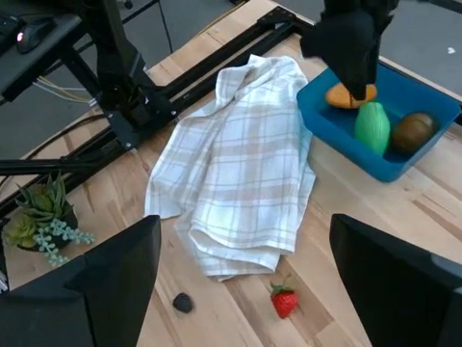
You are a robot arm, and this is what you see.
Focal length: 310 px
Going by the hand-eye camera, the hand must shift toward the dark berry down.
Relative to where the gripper currently aims, the red strawberry lies 66 millimetres right and 213 millimetres down.
The lateral shift required before the jaws line up with the dark berry is 61 millimetres left.
In the gripper's forward direction, the gap from the tips to the dark berry measures 234 millimetres.
Distance from the fingertips to the white checked cloth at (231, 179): 385 millimetres.
The forward offset of the red strawberry from the gripper's fingertips along the gripper's axis is 205 millimetres.
